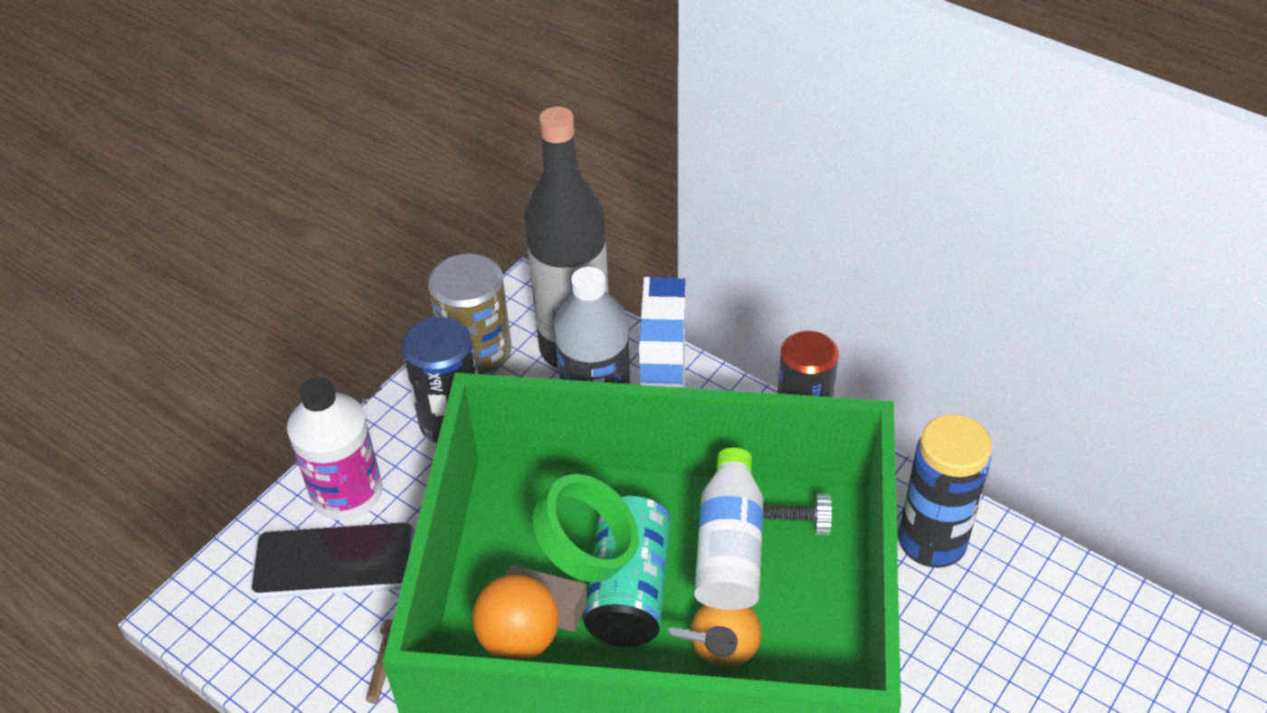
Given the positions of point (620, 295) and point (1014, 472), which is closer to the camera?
point (1014, 472)

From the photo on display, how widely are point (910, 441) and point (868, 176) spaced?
424mm

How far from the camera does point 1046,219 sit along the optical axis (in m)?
1.49

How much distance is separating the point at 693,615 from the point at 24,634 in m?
1.41

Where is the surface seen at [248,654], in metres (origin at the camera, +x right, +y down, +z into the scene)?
(-0.340, 0.263, 1.230)

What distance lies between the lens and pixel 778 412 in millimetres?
1261

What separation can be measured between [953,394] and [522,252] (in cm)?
119.8

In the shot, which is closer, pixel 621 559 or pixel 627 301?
pixel 621 559

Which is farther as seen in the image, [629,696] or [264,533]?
[264,533]

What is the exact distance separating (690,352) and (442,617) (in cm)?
39.3

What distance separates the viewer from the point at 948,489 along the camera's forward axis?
1.18m

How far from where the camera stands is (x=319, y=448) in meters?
1.24

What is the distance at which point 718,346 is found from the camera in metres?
2.00

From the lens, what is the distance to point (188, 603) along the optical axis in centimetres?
126.6

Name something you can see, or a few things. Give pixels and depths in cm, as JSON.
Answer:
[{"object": "key", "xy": [711, 639], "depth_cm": 115.5}, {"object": "bolt", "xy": [804, 513], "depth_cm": 128.4}]

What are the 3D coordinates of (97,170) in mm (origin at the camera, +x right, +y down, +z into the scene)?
(-1132, -393, 2945)

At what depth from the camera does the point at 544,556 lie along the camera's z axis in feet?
4.22

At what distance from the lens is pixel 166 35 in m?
3.26
